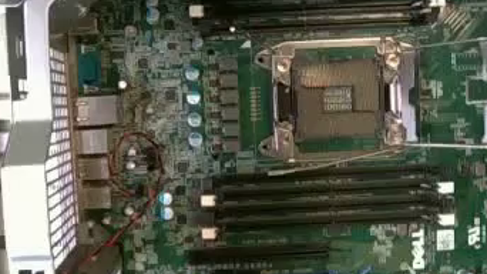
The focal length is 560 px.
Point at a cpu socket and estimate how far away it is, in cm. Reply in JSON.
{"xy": [339, 90], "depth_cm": 35.5}
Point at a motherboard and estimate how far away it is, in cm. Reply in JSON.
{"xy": [288, 119], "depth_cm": 35.5}
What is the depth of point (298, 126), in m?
0.36
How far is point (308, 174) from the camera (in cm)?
36.0
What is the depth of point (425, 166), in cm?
35.8
